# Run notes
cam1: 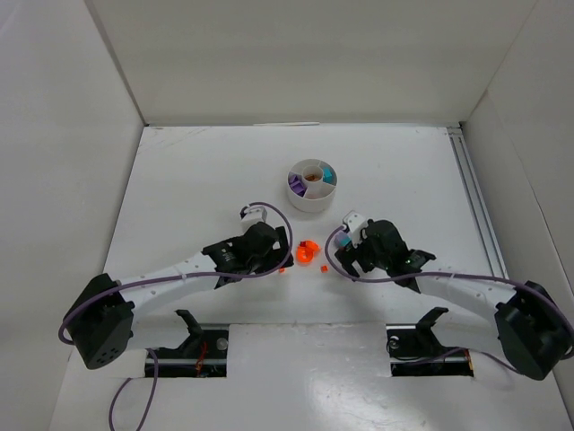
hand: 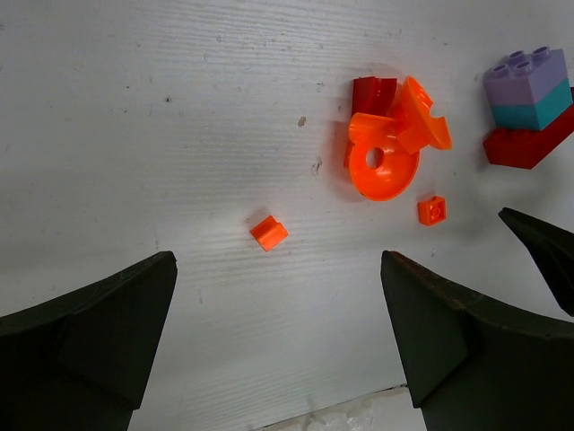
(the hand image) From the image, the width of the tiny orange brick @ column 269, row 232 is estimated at 0.6 inches.
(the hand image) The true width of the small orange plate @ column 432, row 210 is 0.8 inches.
